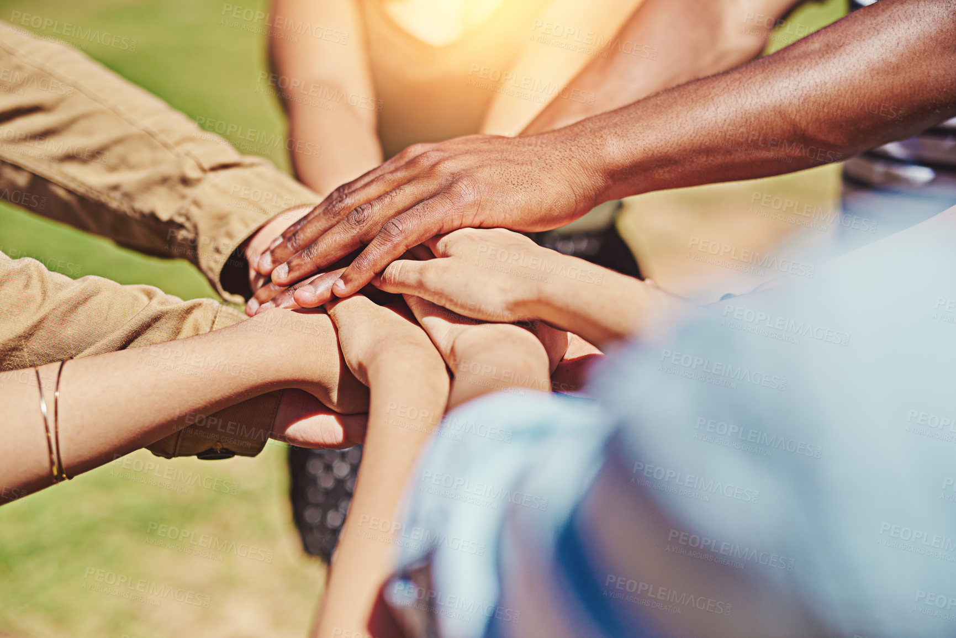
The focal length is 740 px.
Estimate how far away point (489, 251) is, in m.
0.440
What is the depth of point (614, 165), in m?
0.490
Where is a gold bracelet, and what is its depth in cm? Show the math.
Pixel: (56, 425)
Edge pixels: (60, 359), (61, 480)
Span in pixels = sqrt((61 - 60)^2 + (480 - 359)^2) = 121 px
True span: about 6.3 cm
Distance from the camera = focal length * true span / span in pixels = 740 * 6.3 / 121 = 38.5 cm
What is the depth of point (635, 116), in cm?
50.2
